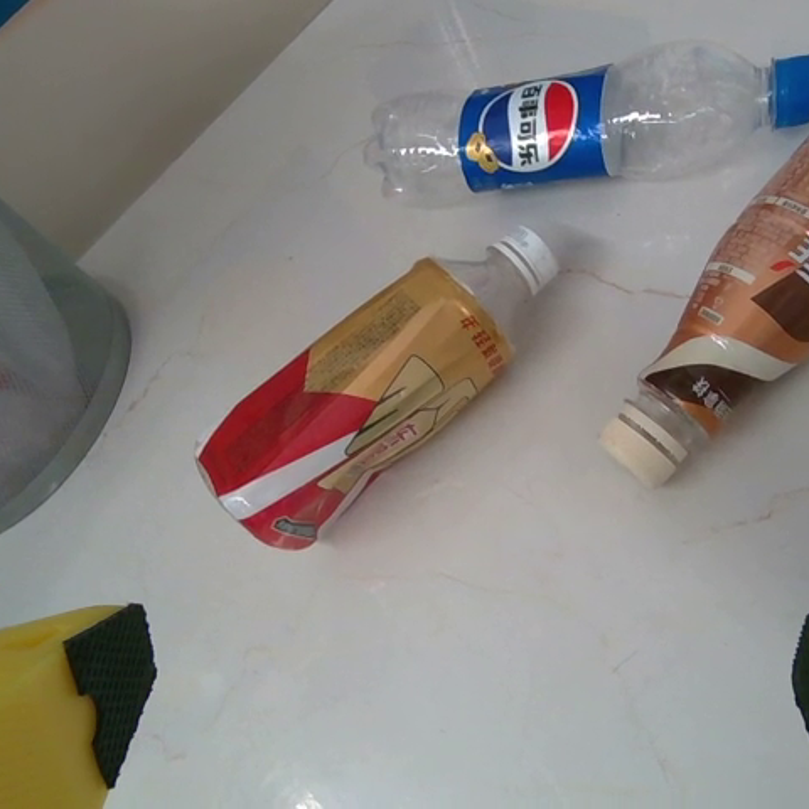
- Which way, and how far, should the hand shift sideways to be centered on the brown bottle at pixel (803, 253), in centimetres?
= right 11.8
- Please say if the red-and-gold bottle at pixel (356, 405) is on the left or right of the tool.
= left
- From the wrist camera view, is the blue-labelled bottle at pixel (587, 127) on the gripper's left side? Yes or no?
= no
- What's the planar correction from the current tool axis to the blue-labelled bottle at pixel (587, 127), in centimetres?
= right 5.6 / up 4.9
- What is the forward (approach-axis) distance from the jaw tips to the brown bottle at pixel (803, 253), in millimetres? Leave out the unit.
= 167
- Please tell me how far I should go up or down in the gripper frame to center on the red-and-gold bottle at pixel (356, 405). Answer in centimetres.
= down 5.2
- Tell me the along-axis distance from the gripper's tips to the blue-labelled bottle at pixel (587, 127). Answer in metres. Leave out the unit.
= 0.278
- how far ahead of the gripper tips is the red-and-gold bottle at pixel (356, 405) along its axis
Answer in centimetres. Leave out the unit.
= 17.6
